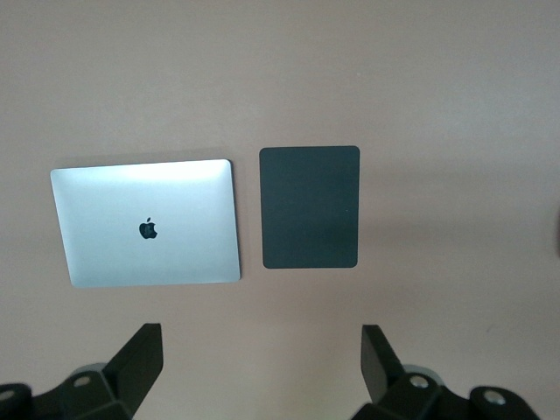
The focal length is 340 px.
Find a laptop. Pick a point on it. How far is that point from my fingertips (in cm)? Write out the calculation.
Where the fingertips would meet: pixel (261, 341), depth ≈ 16.4 cm
Laptop: pixel (146, 223), depth ≈ 57.7 cm
Forward = object depth - fingertip depth = 57.7 - 16.4 = 41.3 cm
Right of the fingertips ≈ -22.2 cm
Down from the fingertips ≈ -4.6 cm
Total distance = √(forward² + right² + down²) = √(41.3² + (-22.2)² + (-4.6)²) = 47.1 cm
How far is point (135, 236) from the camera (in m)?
0.58
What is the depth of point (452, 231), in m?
0.58
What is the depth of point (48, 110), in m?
0.55
